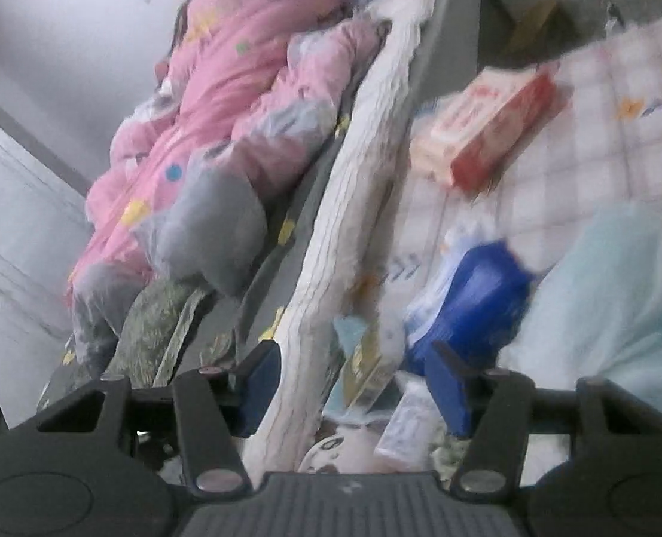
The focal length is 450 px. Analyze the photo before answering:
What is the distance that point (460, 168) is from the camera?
47.6 cm

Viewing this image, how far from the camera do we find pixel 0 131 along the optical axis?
247.6 centimetres

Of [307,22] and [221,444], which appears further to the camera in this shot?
[307,22]

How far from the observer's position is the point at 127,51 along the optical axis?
258.9 centimetres

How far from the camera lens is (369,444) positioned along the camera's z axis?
1.053 ft

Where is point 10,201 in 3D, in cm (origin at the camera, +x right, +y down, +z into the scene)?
(-219.6, -43.7, 247.2)

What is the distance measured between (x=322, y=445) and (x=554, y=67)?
0.539 meters

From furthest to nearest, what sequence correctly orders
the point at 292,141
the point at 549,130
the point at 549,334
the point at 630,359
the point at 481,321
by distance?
the point at 292,141
the point at 549,130
the point at 481,321
the point at 549,334
the point at 630,359

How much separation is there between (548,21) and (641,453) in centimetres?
150.6

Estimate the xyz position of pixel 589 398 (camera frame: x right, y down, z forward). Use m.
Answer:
(0.050, 0.026, 0.074)

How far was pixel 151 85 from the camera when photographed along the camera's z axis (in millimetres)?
2793

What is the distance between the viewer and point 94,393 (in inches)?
3.12

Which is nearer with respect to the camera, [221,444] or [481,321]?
[221,444]

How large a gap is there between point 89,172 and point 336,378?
380.5 centimetres

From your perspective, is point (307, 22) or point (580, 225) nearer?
point (580, 225)

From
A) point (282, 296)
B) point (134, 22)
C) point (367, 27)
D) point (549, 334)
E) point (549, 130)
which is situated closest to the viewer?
point (549, 334)

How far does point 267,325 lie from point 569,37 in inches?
53.44

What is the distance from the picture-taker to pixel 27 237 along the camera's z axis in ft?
8.257

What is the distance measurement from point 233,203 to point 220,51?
991 mm

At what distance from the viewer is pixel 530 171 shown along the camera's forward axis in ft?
1.451

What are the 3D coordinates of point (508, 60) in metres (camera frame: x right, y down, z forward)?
(0.564, -0.669, 1.248)

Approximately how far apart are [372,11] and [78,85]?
2.863 meters

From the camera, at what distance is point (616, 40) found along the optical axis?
44.1cm
